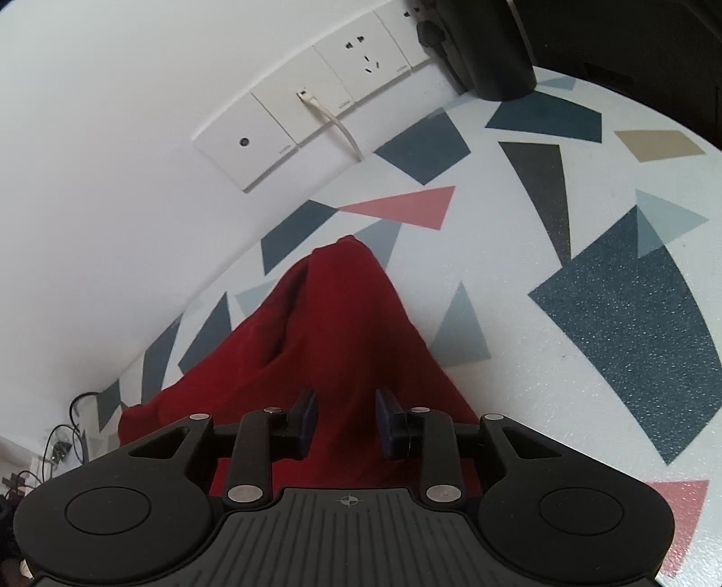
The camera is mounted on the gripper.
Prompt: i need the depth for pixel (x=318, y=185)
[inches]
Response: 15.9 in.

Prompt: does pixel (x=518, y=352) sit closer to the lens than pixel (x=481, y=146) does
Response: Yep.

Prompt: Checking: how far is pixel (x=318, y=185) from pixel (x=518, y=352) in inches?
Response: 12.5 in.

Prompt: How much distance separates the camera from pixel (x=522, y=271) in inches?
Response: 8.0 in.

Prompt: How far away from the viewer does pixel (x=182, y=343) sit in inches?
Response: 16.0 in.

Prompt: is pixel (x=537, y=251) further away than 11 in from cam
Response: Nope.

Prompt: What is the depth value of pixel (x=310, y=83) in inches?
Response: 12.4 in.

